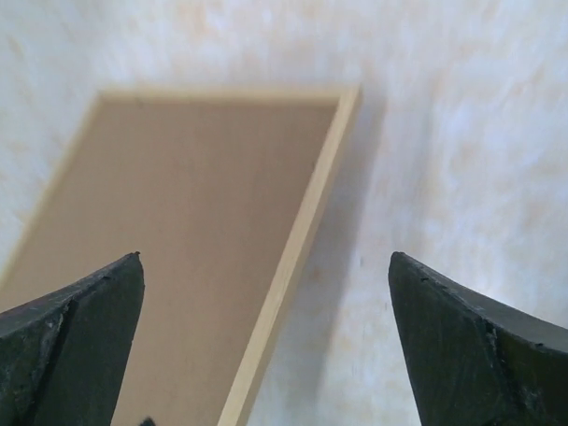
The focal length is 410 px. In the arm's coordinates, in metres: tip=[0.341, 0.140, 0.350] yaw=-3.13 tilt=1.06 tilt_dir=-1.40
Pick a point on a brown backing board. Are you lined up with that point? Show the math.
Brown backing board: pixel (195, 176)
Going straight down, the gripper lands at: (353, 270)
Gap right in the image ≈ -0.187 m
Gap up in the image ≈ 0.115 m
Image right, in the arm's axes = (cos(yaw), sin(yaw)) = (cos(-3.13), sin(-3.13)) = (-1.000, -0.012)
Image up, in the arm's axes = (-sin(yaw), cos(yaw)) = (0.012, -1.000)
Move = gap right * image right + gap up * image up = -0.187 * (-1.000, -0.012) + 0.115 * (0.012, -1.000) = (0.188, -0.113) m
New position = tip + move = (0.341, 0.140) + (0.188, -0.113) = (0.529, 0.027) m
Distance to move = sqrt(0.188^2 + (-0.113)^2) = 0.219 m
Lined up (within 0.02 m)? 0.219 >= 0.02, so no
